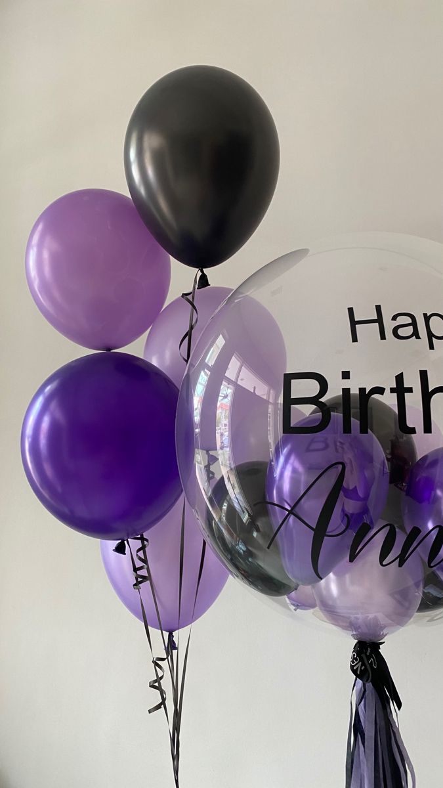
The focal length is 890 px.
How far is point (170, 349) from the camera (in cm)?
157.2
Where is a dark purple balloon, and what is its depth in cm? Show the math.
Location: (103, 444)
Edge pixels: (98, 353), (108, 537)
Apparent size = sqrt((108 - 98)^2 + (537 - 353)^2) = 184 px
Physical size: about 29.0 cm
Depth = focal length * physical size / apparent size = 890 * 29.0 / 184 = 140.3 cm
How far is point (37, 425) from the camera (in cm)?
141.4
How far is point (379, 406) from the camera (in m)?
1.16
